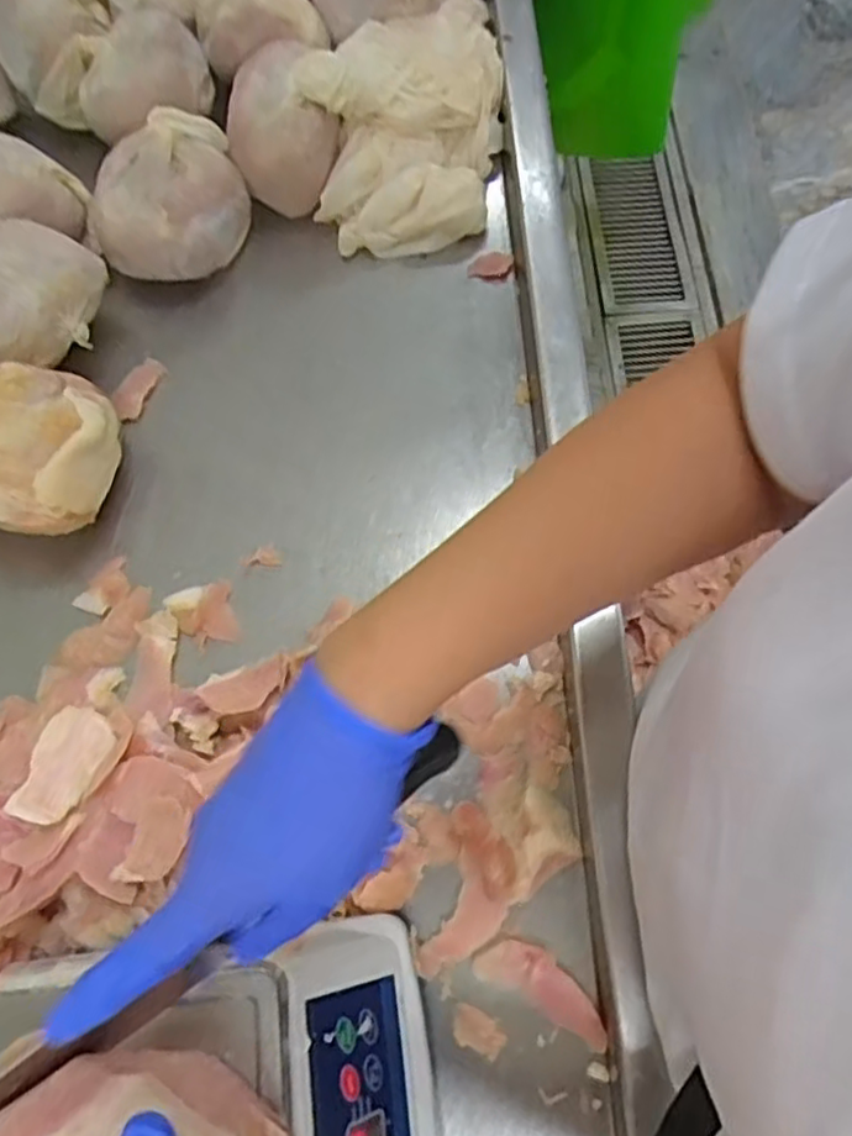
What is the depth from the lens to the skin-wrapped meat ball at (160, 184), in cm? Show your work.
Opposite edges: (170, 107), (170, 282)
Real size parallel to the image plane ~ 15.6 cm
Size in the image = 282 - 107 = 175 px
Focal length ~ 780 px
Distance from the camera = focal length * real size / size in the image = 780 * 15.6 / 175 = 69.5 cm
